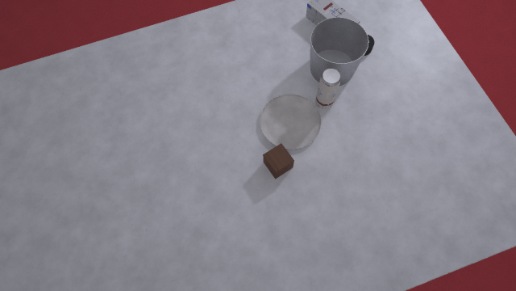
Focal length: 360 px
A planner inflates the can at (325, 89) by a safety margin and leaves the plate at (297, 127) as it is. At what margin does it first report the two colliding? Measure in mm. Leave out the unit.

9

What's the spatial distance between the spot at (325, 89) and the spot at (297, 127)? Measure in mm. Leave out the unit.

138

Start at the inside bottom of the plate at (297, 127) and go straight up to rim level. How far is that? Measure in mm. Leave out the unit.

10

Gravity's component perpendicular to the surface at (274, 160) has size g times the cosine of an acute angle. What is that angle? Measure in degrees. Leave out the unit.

1

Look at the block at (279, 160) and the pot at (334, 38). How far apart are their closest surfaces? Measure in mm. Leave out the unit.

244

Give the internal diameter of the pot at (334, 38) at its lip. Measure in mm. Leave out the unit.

154

